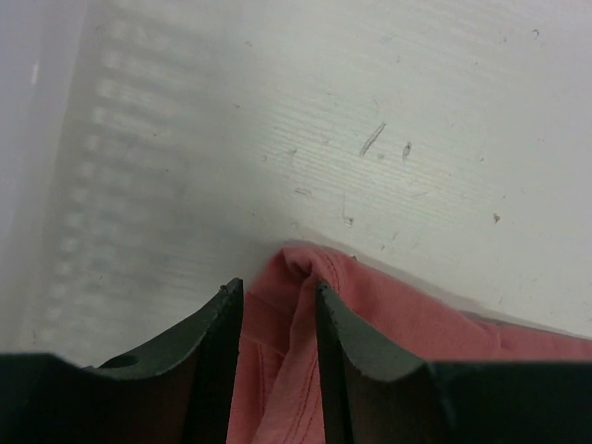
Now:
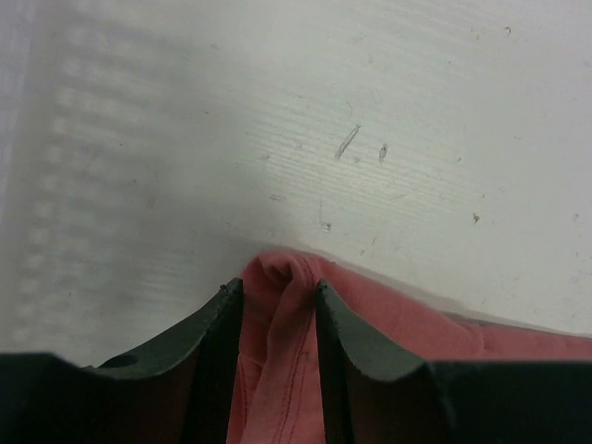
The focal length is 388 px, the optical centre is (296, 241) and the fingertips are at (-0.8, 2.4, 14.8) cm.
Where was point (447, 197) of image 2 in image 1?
[469, 196]
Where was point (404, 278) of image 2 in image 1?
[423, 276]
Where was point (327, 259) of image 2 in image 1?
[348, 254]
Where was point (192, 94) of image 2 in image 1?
[225, 88]
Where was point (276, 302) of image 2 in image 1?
[297, 296]
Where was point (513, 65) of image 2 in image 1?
[539, 68]
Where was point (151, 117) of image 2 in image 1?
[184, 109]
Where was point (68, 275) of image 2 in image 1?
[101, 258]
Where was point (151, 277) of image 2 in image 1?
[178, 263]
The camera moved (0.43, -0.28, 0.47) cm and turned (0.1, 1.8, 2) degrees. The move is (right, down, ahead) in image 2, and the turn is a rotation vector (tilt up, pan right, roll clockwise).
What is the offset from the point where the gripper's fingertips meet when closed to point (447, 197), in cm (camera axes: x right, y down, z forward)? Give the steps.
Match in image 1: (469, 196)
Lens distortion: small
With the camera's turn undone = (469, 196) rotated by (-0.1, -1.8, -2) degrees = (453, 192)
Disparity in x = 453 − 447 = 6 px, too small to triangulate
Estimated depth ≈ 16.8 cm
Right of the camera = (x − centre x) × depth / focal length = (447 − 296) × 16.8 / 388 = 6.5 cm
Down from the camera = (y − centre y) × depth / focal length = (197 − 241) × 16.8 / 388 = -1.9 cm
Offset = (right, down, depth) − fingertips = (6.5, -1.9, 16.8) − (-0.8, 2.4, 14.8) = (7.3, -4.3, 2.0) cm
Would closing now pinch that exact spot? no
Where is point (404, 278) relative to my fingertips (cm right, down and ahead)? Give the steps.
Match in image 1: (423, 276)
Lens distortion: small
With the camera's turn undone = (423, 276) rotated by (-0.1, -1.8, -2) degrees = (411, 272)
Disparity in x = 411 − 404 = 7 px, too small to triangulate
Estimated depth ≈ 17.4 cm
Right of the camera = (x − centre x) × depth / focal length = (404 − 296) × 17.4 / 388 = 4.8 cm
Down from the camera = (y − centre y) × depth / focal length = (278 − 241) × 17.4 / 388 = 1.7 cm
Offset = (right, down, depth) − fingertips = (4.8, 1.7, 17.4) − (-0.8, 2.4, 14.8) = (5.6, -0.7, 2.6) cm
Would closing now pinch that exact spot? no
